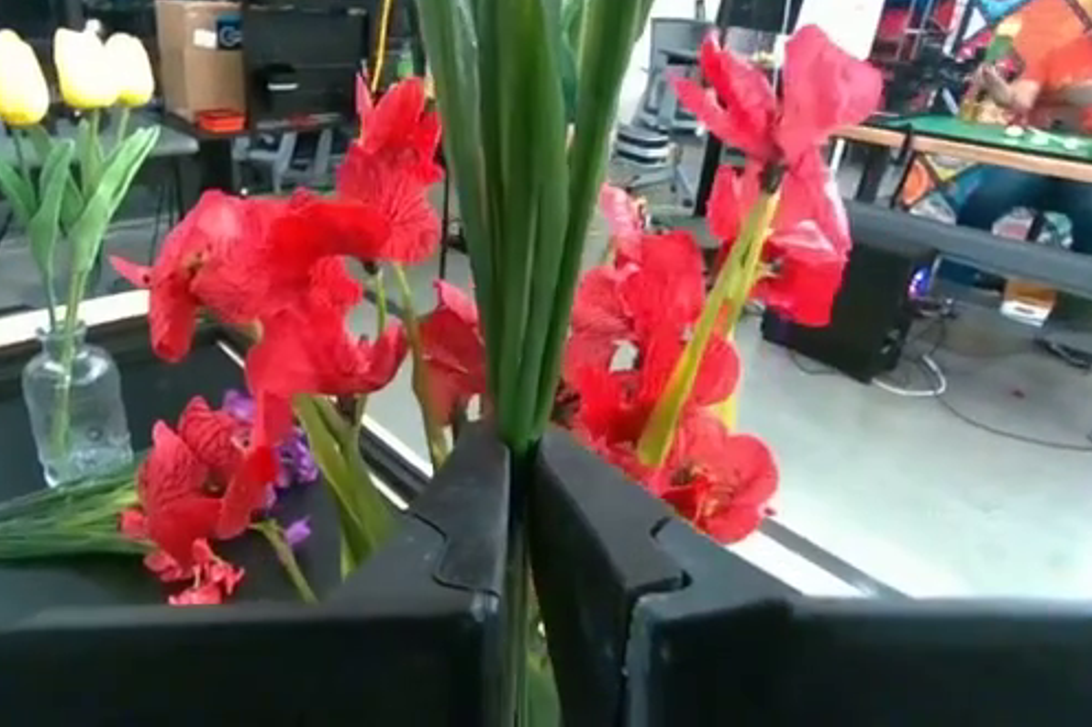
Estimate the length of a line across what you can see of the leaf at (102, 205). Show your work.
Physical span ≈ 10.4 cm
Endpoints: (72, 264), (142, 130)
Span in pixels = sqrt((142 - 72)^2 + (264 - 130)^2) = 151 px
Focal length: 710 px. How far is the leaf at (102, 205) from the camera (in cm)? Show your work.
Depth = focal length * physical span / span in pixels = 710 * 10.4 / 151 = 48.9 cm
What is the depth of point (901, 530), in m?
1.866
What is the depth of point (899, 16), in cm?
361.3
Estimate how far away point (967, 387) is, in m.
2.610
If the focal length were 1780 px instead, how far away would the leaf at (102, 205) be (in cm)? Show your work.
Depth = focal length * physical span / span in pixels = 1780 * 10.4 / 151 = 122.6 cm
